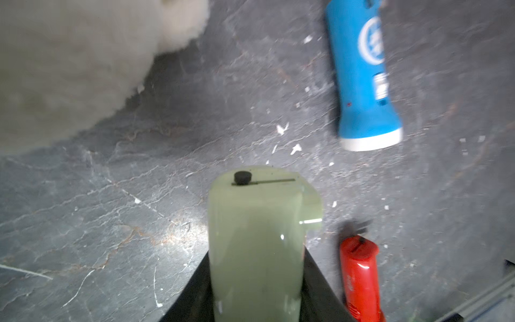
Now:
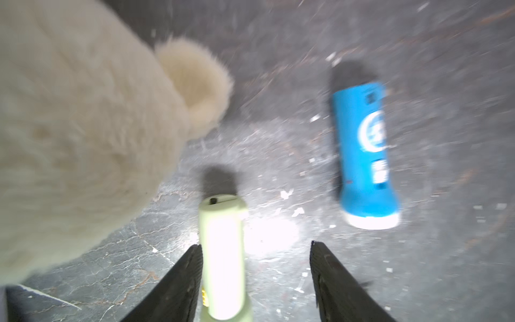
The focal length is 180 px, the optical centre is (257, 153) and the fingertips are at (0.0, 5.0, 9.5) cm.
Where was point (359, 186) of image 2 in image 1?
[360, 104]
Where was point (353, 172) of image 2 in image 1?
[352, 90]
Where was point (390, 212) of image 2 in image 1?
[392, 128]
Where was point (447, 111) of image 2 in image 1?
[437, 37]
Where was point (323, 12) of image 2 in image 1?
out of view
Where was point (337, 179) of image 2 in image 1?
[334, 111]
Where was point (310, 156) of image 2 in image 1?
[305, 84]
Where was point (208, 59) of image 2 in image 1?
out of view
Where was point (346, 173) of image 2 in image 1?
[345, 97]
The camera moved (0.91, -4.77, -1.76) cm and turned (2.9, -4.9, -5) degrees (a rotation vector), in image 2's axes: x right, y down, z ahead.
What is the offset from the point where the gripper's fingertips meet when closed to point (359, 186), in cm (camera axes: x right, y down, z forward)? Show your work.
In image 1: (360, 104)
Lens distortion: small, but non-square pixels can throw off triangulation
Depth by eye ≈ 15.6 cm
Right of the camera ≈ 8.9 cm
Down from the camera ≈ 2.7 cm
From the fingertips = (right, down, depth) − fingertips = (8.9, 2.7, 15.6) − (0.0, 5.0, 9.5) = (8.9, -2.3, 6.1) cm
Would the fingertips close on that exact spot? no
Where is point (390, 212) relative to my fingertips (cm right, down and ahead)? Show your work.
In image 1: (392, 128)
Lens distortion: small, but non-square pixels can throw off triangulation
Depth by eye ≈ 14.9 cm
Right of the camera ≈ 11.1 cm
Down from the camera ≈ 4.6 cm
From the fingertips = (right, down, depth) − fingertips = (11.1, 4.6, 14.9) − (0.0, 5.0, 9.5) = (11.1, -0.4, 5.4) cm
Would the fingertips close on that exact spot? no
